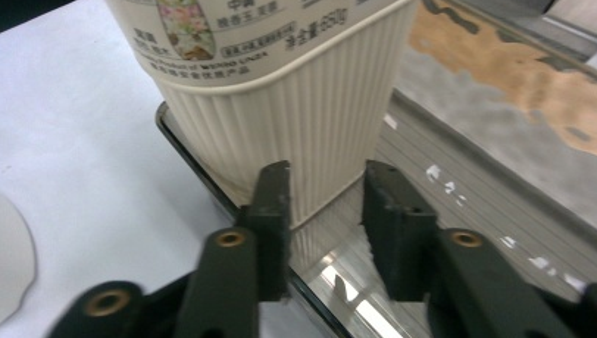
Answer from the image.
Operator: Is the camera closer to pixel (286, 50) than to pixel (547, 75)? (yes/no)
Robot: Yes
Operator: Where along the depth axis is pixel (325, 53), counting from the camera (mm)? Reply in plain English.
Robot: Approximately 88 mm.
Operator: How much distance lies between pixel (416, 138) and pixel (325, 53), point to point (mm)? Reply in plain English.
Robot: Around 142 mm, point to point.
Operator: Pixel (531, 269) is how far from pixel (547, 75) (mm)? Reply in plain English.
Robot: Around 99 mm.
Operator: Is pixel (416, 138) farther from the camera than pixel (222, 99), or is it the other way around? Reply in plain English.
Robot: It's pixel (416, 138).
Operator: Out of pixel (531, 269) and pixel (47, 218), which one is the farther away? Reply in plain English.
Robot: Probably pixel (47, 218).
